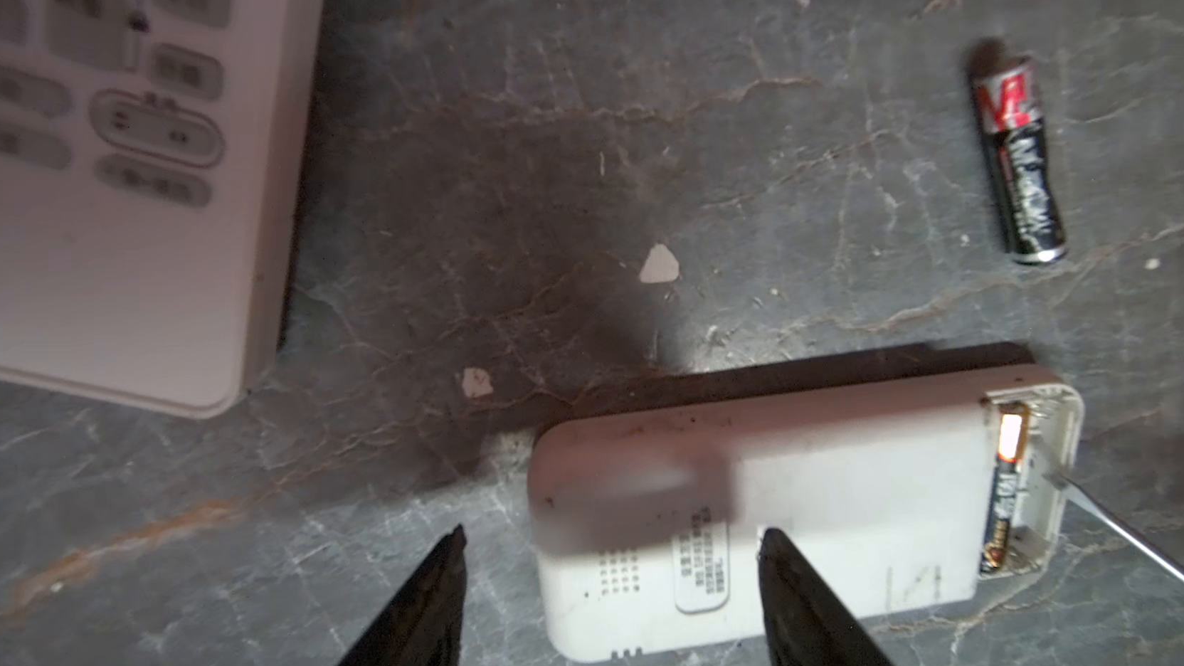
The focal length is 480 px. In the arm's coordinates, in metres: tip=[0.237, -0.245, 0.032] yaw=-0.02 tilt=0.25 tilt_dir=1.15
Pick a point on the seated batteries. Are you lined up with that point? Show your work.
Seated batteries: at (1006, 497)
Going straight down, the gripper lands at: (603, 528)
Offset right in the picture ≈ 0.097 m
Offset up in the picture ≈ -0.001 m
Picture right, in the arm's axes = (cos(yaw), sin(yaw)) = (cos(-0.02), sin(-0.02)) = (1.000, -0.020)
Picture up, in the arm's axes = (-sin(yaw), cos(yaw)) = (0.020, 1.000)
Move = offset right × picture right + offset up × picture up = 0.097 × (1.000, -0.020) + (-0.001) × (0.020, 1.000) = (0.097, -0.003) m
New position = tip + move = (0.237, -0.245) + (0.097, -0.003) = (0.334, -0.248) m
Distance to move = √(0.097² + (-0.003)²) = 0.097 m
Lined up (within 0.02 m)? 0.097 ≥ 0.02, so no
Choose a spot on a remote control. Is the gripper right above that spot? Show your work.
Remote control: at (784, 512)
Going straight down, the gripper lands at: (603, 528)
Offset right in the picture ≈ 0.041 m
Offset up in the picture ≈ 0.001 m
Picture right, in the arm's axes = (cos(yaw), sin(yaw)) = (cos(-0.02), sin(-0.02)) = (1.000, -0.020)
Picture up, in the arm's axes = (-sin(yaw), cos(yaw)) = (0.020, 1.000)
Move = offset right × picture right + offset up × picture up = 0.041 × (1.000, -0.020) + 0.001 × (0.020, 1.000) = (0.041, 0.000) m
New position = tip + move = (0.237, -0.245) + (0.041, 0.000) = (0.278, -0.245) m
Distance to move = √(0.041² + 0.000²) = 0.041 m
Lined up (within 0.02 m)? 0.041 ≥ 0.02, so no
